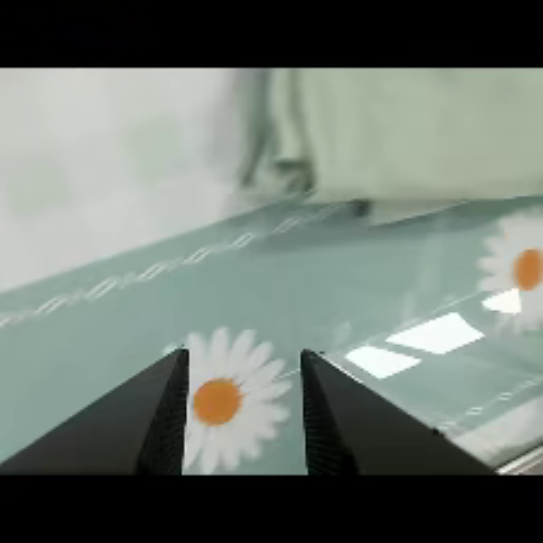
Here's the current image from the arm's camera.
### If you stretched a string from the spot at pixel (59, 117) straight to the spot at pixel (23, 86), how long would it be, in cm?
~2.5 centimeters

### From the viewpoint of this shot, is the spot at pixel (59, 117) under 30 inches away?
yes

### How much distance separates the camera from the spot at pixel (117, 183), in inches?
~14.4 inches

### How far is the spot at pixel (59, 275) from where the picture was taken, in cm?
~36.3 centimeters

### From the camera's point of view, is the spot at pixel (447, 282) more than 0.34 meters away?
yes

